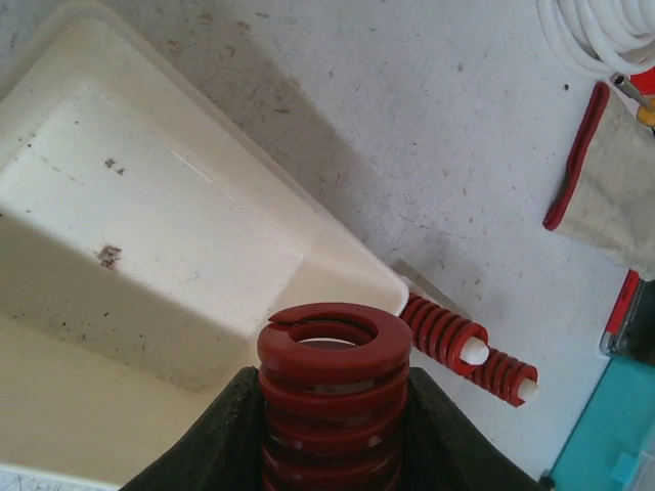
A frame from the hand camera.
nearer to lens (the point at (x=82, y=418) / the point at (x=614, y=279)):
The point at (x=82, y=418).
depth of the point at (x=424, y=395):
7.3 centimeters.
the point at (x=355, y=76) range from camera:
21.1 centimeters.
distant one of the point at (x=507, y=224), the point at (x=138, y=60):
The point at (x=507, y=224).
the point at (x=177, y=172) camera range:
17.1 centimeters.
